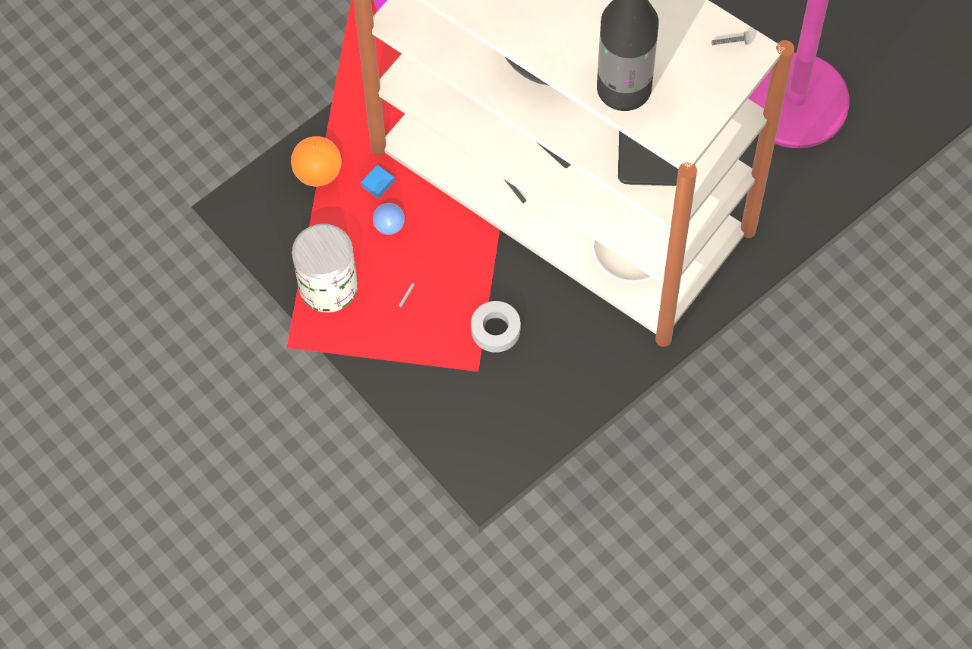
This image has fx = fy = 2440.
**Is the can near (325, 267) less than 200 centimetres out from the lens?
A. Yes B. No**
B. No

**how far away is the ball near (388, 218) from the bolt near (733, 39)
A. 32 centimetres B. 10 centimetres C. 18 centimetres D. 59 centimetres**
D. 59 centimetres

**Which is further off, pixel (385, 177) or the bolt near (733, 39)?
A. pixel (385, 177) B. the bolt near (733, 39)**
A. pixel (385, 177)

**What distance separates the can near (325, 267) from pixel (222, 482)?
A. 56 centimetres B. 102 centimetres C. 31 centimetres**
B. 102 centimetres

**What's the straight distance from pixel (802, 17) over to pixel (385, 177)?
A. 119 centimetres B. 60 centimetres**
B. 60 centimetres

